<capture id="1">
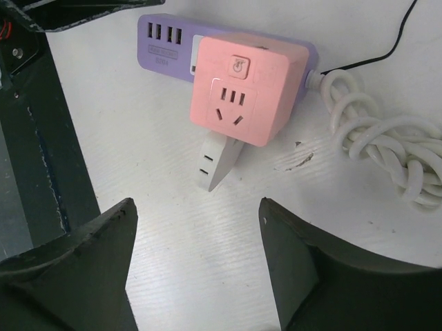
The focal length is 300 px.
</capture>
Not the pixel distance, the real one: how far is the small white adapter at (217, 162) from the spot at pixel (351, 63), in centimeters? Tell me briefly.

13.8 cm or so.

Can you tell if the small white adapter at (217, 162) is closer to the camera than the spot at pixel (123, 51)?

Yes

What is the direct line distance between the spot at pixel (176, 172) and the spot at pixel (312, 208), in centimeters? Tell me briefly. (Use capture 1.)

I get 13.4 cm.

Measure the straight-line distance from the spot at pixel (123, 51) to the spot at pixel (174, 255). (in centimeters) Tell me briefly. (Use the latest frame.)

My estimate is 22.9 cm.

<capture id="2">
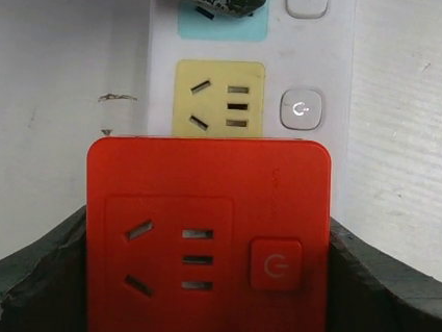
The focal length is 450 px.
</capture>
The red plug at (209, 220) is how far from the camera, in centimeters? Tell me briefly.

10.8 cm from the camera.

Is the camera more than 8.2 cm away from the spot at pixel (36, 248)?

Yes

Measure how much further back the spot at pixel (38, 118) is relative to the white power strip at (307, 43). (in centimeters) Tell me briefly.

Close to 4.3 cm.

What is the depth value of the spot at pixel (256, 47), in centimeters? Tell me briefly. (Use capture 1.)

It's roughly 17.4 cm from the lens.

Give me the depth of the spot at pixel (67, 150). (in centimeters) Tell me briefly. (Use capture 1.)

Maybe 35.7 cm.

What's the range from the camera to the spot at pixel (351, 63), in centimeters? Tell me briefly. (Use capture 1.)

Looks like 24.7 cm.

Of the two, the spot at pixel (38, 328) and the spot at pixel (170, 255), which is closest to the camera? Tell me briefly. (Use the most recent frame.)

The spot at pixel (38, 328).

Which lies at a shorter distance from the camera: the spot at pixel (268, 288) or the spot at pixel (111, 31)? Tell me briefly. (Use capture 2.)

The spot at pixel (268, 288) is the nearer one.

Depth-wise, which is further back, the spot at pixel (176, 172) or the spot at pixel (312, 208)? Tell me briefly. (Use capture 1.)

The farther one is the spot at pixel (176, 172).

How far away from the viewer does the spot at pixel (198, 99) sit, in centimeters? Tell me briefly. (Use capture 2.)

Roughly 17.1 cm from the viewpoint.

